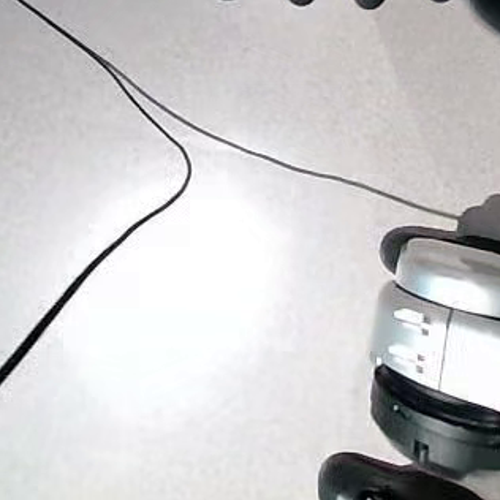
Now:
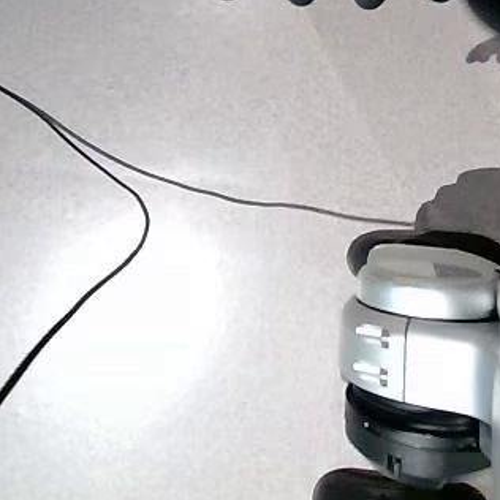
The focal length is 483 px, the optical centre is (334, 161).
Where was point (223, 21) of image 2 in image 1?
[289, 4]
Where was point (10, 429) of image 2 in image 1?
[53, 356]
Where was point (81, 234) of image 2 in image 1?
[136, 189]
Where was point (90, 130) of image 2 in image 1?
[157, 94]
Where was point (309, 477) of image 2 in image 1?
[318, 454]
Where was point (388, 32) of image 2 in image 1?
[447, 31]
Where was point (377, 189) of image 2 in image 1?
[417, 182]
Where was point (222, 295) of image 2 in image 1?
[255, 263]
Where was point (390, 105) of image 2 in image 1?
[440, 102]
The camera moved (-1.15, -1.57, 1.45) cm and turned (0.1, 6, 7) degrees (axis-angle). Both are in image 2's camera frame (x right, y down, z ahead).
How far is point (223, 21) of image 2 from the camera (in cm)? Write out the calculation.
In image 1: (289, 4)
Lens distortion: small
Without the rotation = (289, 4) rotated by (-0.1, -6, -7) degrees = (218, 12)
Parallax in y = 12 − 21 = -9 px, too small to triangulate
Estimated depth ≈ 66.4 cm
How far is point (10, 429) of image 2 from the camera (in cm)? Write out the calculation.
In image 1: (53, 356)
Lens distortion: too large to triangulate
Estimated depth ≈ 54.5 cm
